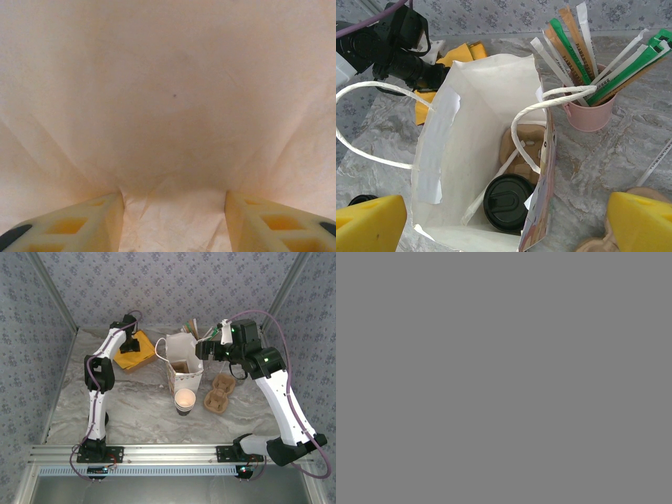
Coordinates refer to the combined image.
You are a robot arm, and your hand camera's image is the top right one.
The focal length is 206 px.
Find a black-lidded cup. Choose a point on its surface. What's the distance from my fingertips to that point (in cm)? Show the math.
Where the fingertips would meet: at (507, 203), depth ≈ 9.3 cm
Black-lidded cup: at (508, 202), depth ≈ 31.8 cm
Ahead = object depth − fingertip depth = 31.8 − 9.3 = 22.5 cm
Right of the fingertips ≈ 0.5 cm
Down from the fingertips ≈ 8.3 cm
Straight-line distance = √(ahead² + right² + down²) = √(22.5² + 0.5² + 8.3²) = 24.0 cm
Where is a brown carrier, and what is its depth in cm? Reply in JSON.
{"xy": [533, 133], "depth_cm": 44.7}
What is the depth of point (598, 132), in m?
0.436
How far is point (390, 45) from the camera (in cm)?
35.2
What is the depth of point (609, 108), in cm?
36.7
